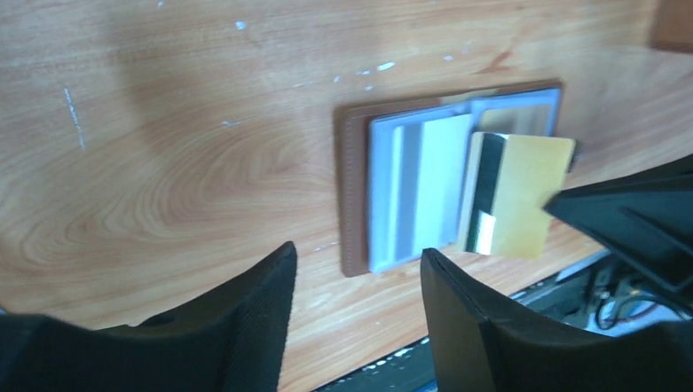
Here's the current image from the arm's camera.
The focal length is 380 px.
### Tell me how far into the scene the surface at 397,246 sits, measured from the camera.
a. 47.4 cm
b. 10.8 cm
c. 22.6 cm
c

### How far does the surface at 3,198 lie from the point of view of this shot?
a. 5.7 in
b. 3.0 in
a

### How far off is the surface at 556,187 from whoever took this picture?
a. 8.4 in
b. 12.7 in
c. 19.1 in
a

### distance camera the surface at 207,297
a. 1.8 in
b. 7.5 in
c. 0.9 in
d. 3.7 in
d

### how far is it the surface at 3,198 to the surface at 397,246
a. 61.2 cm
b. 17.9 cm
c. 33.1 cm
b

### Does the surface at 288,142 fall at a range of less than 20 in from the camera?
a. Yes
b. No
a

